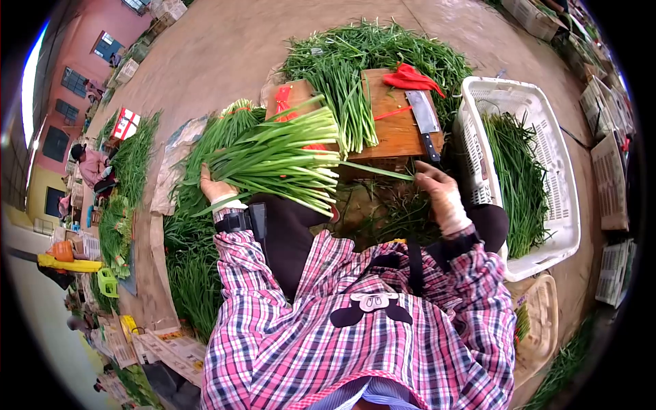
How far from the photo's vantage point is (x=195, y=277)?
727 millimetres

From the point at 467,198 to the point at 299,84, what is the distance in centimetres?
79.3

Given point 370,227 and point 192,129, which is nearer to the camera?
point 370,227

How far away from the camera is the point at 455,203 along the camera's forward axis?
12.80 inches

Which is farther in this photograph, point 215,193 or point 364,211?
point 364,211

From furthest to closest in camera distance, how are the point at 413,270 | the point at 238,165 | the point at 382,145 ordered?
the point at 382,145 > the point at 413,270 > the point at 238,165

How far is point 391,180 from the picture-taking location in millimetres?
862

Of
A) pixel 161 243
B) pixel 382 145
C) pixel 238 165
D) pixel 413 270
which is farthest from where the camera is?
pixel 161 243

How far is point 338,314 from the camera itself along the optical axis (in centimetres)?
27.3

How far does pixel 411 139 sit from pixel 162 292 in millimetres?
1753

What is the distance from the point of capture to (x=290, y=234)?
1.714 feet

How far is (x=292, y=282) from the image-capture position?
0.47 m

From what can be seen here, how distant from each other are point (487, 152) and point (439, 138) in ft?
0.53

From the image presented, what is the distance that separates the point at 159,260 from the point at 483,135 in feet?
4.88

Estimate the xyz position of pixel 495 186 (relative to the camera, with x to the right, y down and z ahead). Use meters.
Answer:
(0.476, -0.019, 0.431)

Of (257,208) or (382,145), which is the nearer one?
(257,208)

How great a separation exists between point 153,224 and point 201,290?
0.55 metres

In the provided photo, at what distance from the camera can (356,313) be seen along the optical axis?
26.6 cm

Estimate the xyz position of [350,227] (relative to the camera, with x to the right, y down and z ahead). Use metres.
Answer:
(0.116, 0.143, 0.863)

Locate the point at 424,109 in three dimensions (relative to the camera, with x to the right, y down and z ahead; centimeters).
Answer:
(33.0, -27.1, 58.4)

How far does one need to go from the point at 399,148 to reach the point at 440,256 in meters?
0.35

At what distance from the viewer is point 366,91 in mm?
636

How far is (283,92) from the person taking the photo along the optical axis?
721 mm
